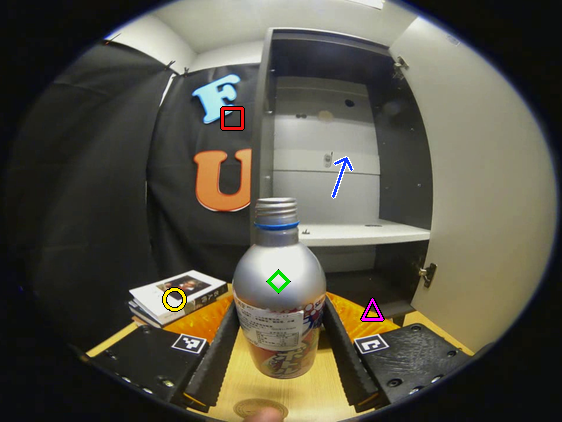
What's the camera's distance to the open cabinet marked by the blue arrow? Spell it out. twenty-one inches
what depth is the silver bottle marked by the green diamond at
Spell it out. four inches
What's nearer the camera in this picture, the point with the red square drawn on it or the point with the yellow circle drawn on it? the point with the yellow circle drawn on it
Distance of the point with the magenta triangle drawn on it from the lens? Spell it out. twelve inches
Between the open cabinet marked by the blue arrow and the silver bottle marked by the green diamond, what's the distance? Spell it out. twenty-one inches
